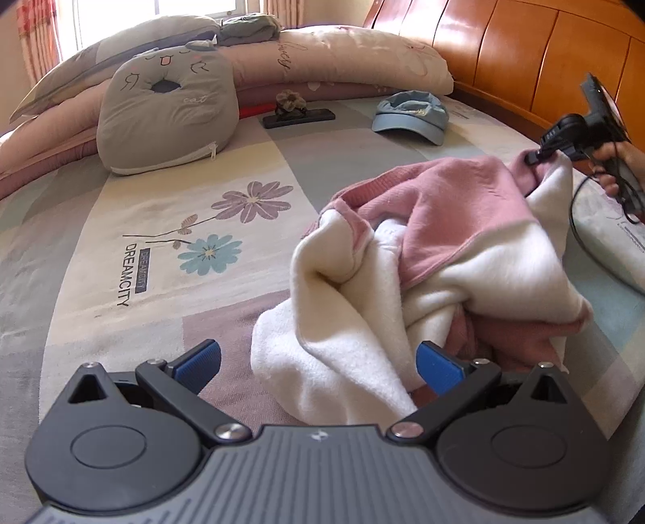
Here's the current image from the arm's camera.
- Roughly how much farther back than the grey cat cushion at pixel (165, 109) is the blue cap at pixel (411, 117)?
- The range offset of the blue cap at pixel (411, 117) beyond the grey cat cushion at pixel (165, 109) is 86 millimeters.
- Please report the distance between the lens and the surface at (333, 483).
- Relative to the camera, the surface at (333, 483) sits at a depth of 44 millimeters.
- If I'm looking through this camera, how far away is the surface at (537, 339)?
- The range from the camera to the surface at (537, 339) is 165 millimeters.
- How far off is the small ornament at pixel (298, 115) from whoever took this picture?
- Measured from the camera, the small ornament at pixel (298, 115) is 609 millimeters away.
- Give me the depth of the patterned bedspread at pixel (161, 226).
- The camera sees the patterned bedspread at pixel (161, 226) at a depth of 351 millimeters.
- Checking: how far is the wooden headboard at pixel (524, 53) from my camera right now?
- Measured from the camera, the wooden headboard at pixel (524, 53) is 556 millimeters away.
